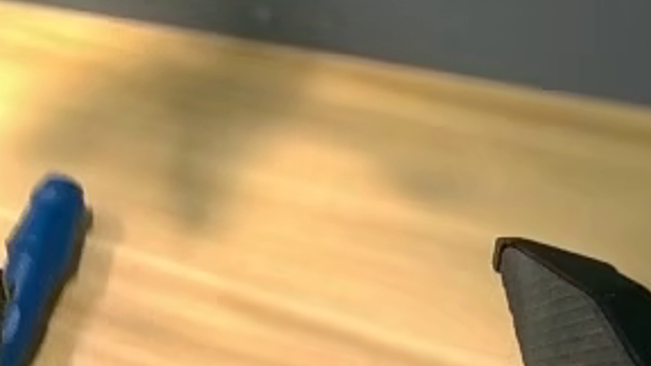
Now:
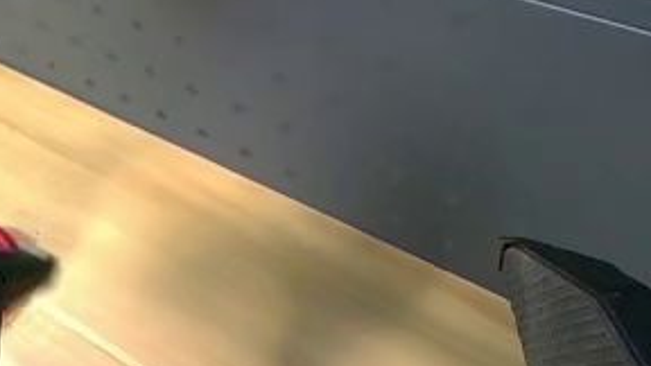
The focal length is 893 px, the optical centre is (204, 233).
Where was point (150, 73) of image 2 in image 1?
out of view
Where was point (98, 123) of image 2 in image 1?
out of view
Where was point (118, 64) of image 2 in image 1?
out of view
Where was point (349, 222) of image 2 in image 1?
[222, 33]
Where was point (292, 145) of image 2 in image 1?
out of view
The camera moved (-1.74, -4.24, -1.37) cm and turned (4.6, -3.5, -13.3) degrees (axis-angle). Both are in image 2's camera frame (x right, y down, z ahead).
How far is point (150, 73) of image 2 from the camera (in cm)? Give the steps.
Same point in image 1: out of view, so can't triangulate
Depth ≈ 41.6 cm
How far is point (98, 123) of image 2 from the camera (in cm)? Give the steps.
Same point in image 1: out of view, so can't triangulate
Depth ≈ 46.2 cm
